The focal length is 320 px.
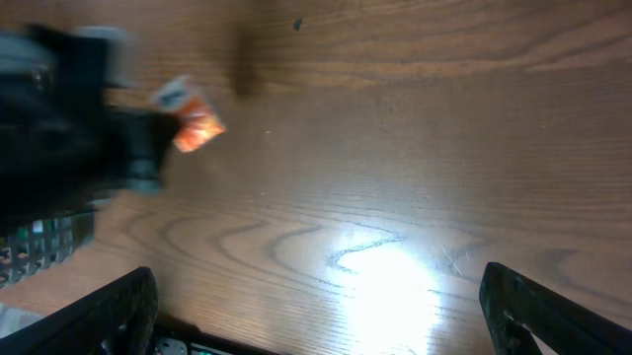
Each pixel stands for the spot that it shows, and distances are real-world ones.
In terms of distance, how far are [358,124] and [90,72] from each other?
0.27m

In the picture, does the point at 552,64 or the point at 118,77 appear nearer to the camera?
the point at 118,77

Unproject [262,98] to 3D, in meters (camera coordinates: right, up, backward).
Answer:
(-0.070, 0.107, -0.439)

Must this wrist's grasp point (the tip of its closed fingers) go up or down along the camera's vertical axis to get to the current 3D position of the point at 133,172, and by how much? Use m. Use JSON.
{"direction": "up", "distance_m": 0.038}

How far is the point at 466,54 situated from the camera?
0.34 m

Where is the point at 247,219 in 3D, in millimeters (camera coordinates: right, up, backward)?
(-96, -64, -471)

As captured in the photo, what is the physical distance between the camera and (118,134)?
250 millimetres

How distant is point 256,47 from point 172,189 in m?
0.27

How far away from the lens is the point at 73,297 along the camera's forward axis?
0.67m

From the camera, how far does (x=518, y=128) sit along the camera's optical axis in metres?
0.33

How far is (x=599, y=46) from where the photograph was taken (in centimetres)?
29.5

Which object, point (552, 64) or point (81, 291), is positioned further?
point (81, 291)

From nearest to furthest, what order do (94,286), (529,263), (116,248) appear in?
(529,263)
(116,248)
(94,286)

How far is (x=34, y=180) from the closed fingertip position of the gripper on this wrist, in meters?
0.19

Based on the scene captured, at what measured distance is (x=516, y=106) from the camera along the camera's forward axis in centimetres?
32.5

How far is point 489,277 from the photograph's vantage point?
9.0 centimetres

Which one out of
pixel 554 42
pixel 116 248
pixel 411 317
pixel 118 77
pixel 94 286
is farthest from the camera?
pixel 94 286

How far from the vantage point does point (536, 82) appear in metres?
0.32

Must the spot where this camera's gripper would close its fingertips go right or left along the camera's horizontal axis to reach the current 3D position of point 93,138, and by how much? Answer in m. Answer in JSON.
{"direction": "left", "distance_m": 0.158}

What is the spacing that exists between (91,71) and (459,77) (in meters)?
0.34

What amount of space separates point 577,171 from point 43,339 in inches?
15.82

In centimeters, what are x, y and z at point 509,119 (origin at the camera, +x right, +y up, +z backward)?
(20.3, 5.8, -32.9)

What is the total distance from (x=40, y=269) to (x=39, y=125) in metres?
0.53

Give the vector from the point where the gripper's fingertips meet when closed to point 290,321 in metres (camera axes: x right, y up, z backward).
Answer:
(-0.032, -0.176, -0.367)

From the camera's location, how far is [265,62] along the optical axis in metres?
0.43

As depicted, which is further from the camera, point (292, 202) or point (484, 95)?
point (292, 202)

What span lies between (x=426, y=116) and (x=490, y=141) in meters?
0.07
